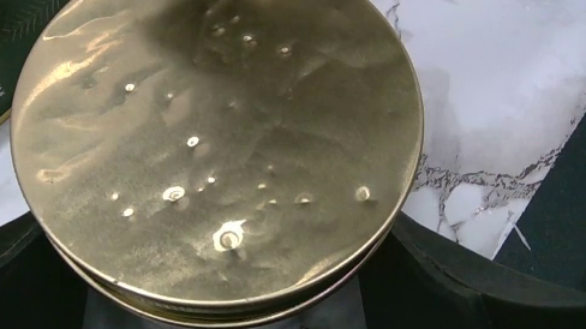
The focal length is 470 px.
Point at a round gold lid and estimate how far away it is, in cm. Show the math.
Position in the image: (219, 123)
Endpoints: (16, 169), (419, 94)
Size in pixels = √((419 − 16)² + (169 − 94)²) = 410 px
Physical size ≈ 7.8 cm
Distance = focal length × physical size ÷ size in pixels = 470 × 7.8 ÷ 410 = 8.9 cm
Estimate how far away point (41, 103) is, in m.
0.09
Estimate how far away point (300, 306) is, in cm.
8.5
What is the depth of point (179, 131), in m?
0.09
